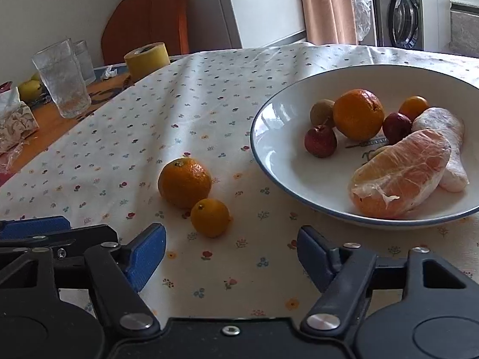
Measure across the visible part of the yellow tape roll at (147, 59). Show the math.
Physical size ≈ 7.7 cm
Opposite edges: (127, 68), (167, 53)
Apparent size = √((167 - 127)² + (68 - 53)²) = 43 px
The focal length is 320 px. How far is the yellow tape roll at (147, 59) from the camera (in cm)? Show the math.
Depth = focal length × physical size / apparent size = 320 × 7.7 / 43 = 57.3 cm
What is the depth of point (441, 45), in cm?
196.1
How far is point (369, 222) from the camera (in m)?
0.141
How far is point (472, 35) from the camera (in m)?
1.893
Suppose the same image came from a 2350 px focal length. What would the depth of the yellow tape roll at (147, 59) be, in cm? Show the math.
Depth = focal length × physical size / apparent size = 2350 × 7.7 / 43 = 420.8 cm
